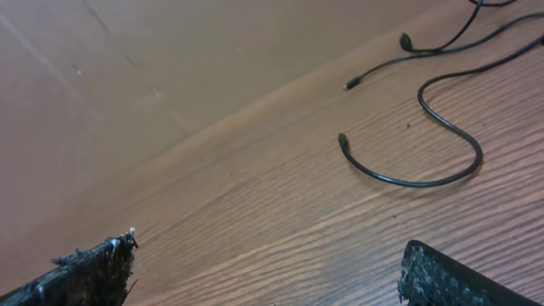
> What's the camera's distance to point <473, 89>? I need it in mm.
Roughly 320 mm.
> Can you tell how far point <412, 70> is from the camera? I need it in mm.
Roughly 410 mm.
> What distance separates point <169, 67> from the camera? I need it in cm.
Roughly 55.0 cm.
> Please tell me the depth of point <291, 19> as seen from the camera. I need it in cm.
Roughly 53.2 cm.
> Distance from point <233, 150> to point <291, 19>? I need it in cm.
Roughly 28.2 cm.
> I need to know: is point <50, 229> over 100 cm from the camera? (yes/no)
No.
